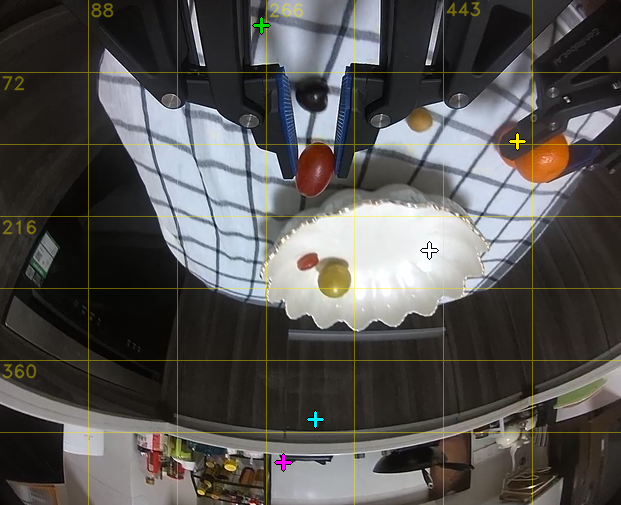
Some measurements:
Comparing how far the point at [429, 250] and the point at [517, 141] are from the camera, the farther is the point at [429, 250].
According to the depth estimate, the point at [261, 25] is 13.7 cm from the camera.
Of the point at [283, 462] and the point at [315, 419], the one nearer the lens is the point at [315, 419].
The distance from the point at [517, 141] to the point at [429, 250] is 25.4 cm.
